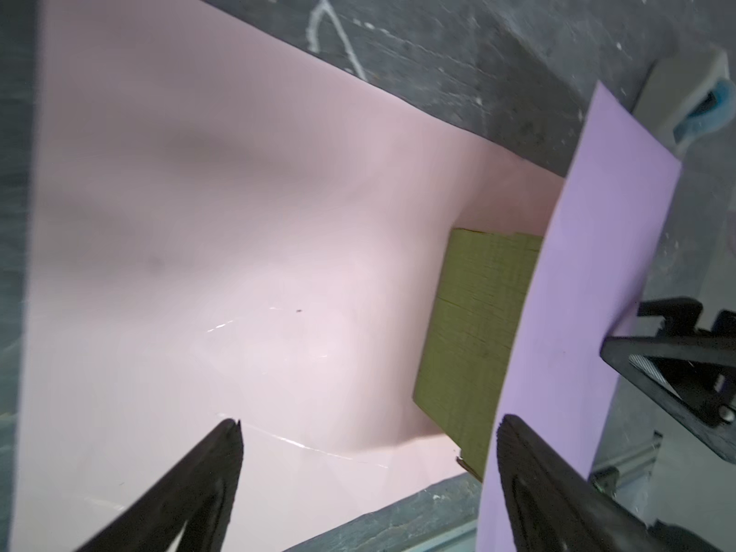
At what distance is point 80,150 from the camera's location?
11.7 centimetres

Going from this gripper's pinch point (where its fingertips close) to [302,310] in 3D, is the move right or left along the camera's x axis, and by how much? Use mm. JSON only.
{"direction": "left", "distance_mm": 37}

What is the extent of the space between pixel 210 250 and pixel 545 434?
214mm

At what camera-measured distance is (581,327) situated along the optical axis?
0.189 m

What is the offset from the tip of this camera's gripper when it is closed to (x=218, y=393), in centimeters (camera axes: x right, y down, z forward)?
(-7.8, 1.1, 6.9)

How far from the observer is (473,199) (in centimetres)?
22.3

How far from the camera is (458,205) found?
0.217 m

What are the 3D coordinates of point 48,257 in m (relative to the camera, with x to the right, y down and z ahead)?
(-0.124, -0.007, 0.120)

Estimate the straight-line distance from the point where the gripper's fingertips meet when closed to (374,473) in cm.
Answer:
16.5

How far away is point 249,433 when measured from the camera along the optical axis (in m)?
0.179

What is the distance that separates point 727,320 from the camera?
0.213 meters

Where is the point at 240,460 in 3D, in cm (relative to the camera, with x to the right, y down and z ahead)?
(-4.1, 5.6, 10.3)

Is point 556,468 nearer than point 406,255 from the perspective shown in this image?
Yes

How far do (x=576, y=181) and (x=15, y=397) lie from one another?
0.838ft

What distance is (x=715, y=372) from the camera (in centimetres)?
19.6

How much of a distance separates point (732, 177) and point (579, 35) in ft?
1.736

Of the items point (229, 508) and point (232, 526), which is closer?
point (229, 508)

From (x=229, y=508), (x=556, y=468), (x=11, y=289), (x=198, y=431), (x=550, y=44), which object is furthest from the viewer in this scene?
(x=550, y=44)

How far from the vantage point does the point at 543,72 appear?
0.229 m

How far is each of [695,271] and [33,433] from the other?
0.807m

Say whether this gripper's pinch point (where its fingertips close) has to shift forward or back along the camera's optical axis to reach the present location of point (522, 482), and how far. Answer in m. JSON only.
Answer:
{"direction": "back", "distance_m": 0.021}

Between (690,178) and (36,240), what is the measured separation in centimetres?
66.1

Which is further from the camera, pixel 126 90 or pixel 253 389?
pixel 253 389

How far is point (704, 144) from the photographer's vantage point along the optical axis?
42.0 cm

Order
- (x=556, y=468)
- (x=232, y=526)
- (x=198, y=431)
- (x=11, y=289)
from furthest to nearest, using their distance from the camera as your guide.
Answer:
(x=232, y=526), (x=198, y=431), (x=11, y=289), (x=556, y=468)

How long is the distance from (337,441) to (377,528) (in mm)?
98

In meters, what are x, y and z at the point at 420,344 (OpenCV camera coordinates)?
(0.038, 0.047, 0.229)
